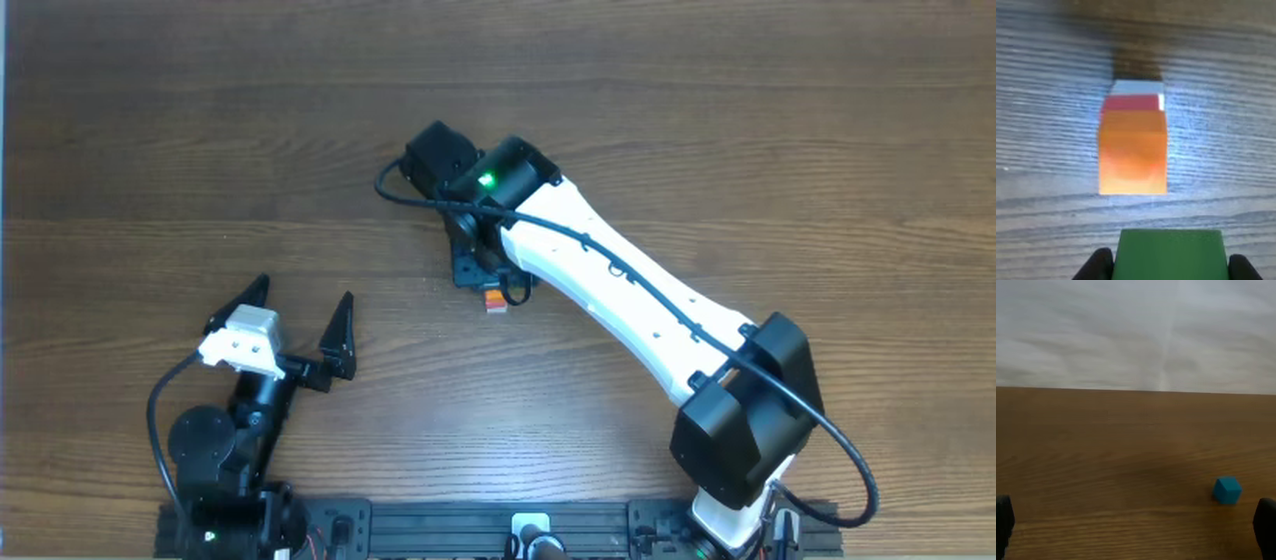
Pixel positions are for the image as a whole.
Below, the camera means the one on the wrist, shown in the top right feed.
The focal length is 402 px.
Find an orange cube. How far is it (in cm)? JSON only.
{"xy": [1133, 159], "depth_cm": 15.3}
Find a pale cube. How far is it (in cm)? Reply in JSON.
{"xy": [1139, 88], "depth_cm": 19.8}
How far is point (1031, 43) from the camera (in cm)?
20.4
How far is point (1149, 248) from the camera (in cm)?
9.6
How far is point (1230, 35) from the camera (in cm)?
20.8
